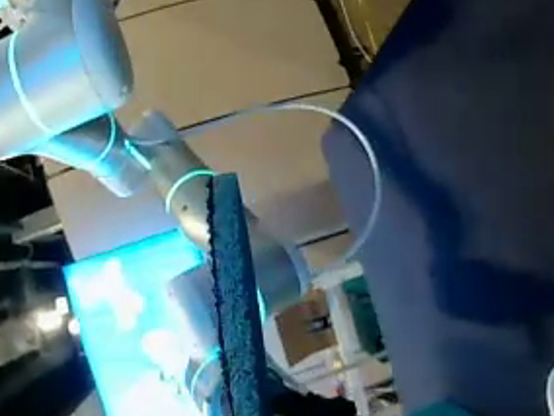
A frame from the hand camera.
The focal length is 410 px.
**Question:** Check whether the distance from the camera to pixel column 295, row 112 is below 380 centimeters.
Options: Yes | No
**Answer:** Yes

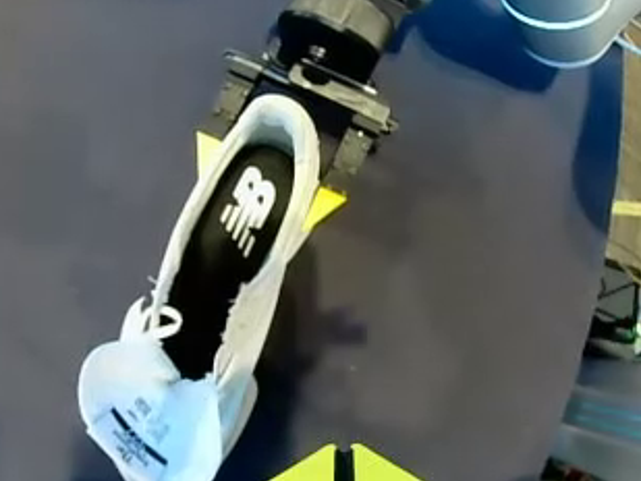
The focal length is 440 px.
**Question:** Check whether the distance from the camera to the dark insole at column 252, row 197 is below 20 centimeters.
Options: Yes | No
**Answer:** No

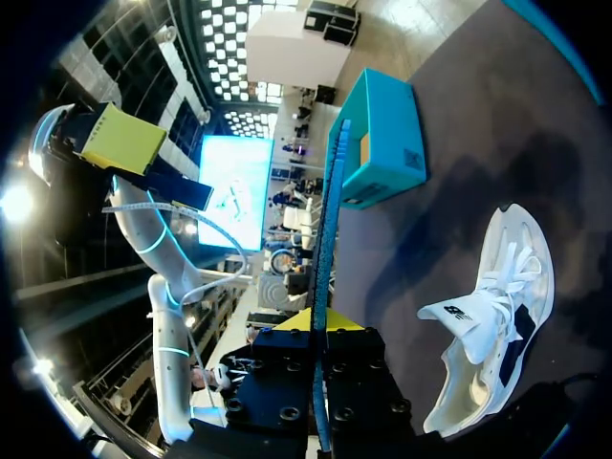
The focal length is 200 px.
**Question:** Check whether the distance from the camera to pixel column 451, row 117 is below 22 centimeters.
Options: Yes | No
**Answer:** No

